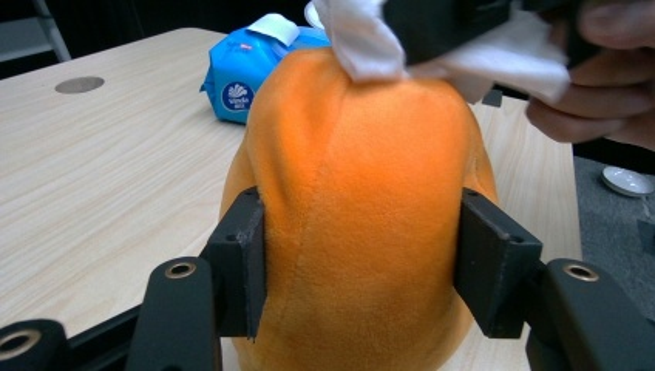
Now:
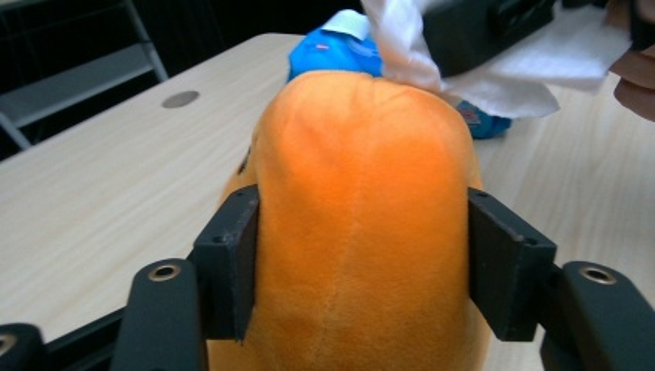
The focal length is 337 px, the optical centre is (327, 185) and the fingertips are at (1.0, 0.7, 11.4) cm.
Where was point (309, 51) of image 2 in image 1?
[232, 50]
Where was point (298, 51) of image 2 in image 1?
[219, 49]
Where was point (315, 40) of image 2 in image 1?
[239, 40]
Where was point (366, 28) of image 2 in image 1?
[292, 34]
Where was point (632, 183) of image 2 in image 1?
[516, 199]
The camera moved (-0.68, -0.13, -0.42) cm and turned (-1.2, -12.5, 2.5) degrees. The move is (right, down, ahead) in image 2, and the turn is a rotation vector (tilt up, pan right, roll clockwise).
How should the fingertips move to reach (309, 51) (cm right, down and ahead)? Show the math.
Match in image 1: (232, 50)
Lens distortion: small
With the camera's turn undone = (232, 50) rotated by (1.2, 12.5, -2.5) degrees = (302, 50)
Shift in x = 302 - 309 = -7 px, too small to triangulate
Estimated depth ≈ 31.4 cm
Right of the camera = (x - centre x) * depth / focal length = (309 - 327) * 31.4 / 337 = -1.7 cm
Down from the camera = (y - centre y) * depth / focal length = (51 - 185) * 31.4 / 337 = -12.5 cm
From the fingertips = (right, down, depth) - fingertips = (-1.7, -12.5, 31.4) - (1.0, 0.7, 11.4) = (-2.7, -13.2, 20.0) cm
Would closing now pinch that exact spot? no
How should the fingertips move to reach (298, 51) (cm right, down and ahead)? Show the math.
Match in image 1: (219, 49)
Lens distortion: small
With the camera's turn undone = (219, 49) rotated by (1.2, 12.5, -2.5) degrees = (290, 50)
Shift in x = 290 - 298 = -8 px, too small to triangulate
Estimated depth ≈ 31.9 cm
Right of the camera = (x - centre x) * depth / focal length = (298 - 327) * 31.9 / 337 = -2.7 cm
Down from the camera = (y - centre y) * depth / focal length = (51 - 185) * 31.9 / 337 = -12.7 cm
From the fingertips = (right, down, depth) - fingertips = (-2.7, -12.7, 31.9) - (1.0, 0.7, 11.4) = (-3.7, -13.4, 20.5) cm
Would closing now pinch that exact spot? no
